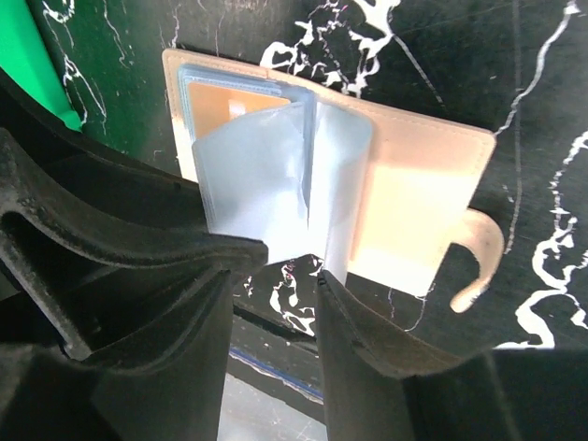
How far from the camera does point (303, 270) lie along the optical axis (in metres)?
0.268

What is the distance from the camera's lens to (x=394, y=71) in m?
0.162

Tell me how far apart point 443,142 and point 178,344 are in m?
0.133

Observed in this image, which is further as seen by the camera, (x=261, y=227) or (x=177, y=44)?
(x=177, y=44)

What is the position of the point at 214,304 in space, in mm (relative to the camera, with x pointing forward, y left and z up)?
(108, 21, -22)

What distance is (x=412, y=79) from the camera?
0.161 metres

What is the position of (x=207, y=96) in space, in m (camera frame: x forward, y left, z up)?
(0.196, 0.042, 0.060)

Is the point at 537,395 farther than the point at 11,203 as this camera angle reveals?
No

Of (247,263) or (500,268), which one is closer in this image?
(247,263)

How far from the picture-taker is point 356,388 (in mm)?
72

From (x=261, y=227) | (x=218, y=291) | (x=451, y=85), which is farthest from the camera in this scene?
(x=261, y=227)

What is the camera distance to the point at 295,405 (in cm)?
41.4

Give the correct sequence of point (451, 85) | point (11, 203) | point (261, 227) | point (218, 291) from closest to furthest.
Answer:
point (11, 203) → point (218, 291) → point (451, 85) → point (261, 227)

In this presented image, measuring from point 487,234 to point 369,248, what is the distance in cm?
5.9

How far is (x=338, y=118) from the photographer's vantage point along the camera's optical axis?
176 mm

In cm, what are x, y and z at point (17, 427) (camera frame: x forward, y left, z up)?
(3.2, 2.3, -1.7)

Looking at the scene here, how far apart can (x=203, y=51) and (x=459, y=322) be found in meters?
0.201

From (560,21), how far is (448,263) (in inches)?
4.60

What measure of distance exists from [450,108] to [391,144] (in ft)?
0.090

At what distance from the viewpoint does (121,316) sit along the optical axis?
5.04 inches

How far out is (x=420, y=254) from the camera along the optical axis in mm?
208

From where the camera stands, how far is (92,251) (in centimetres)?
9.0

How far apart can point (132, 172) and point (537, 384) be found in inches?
5.78
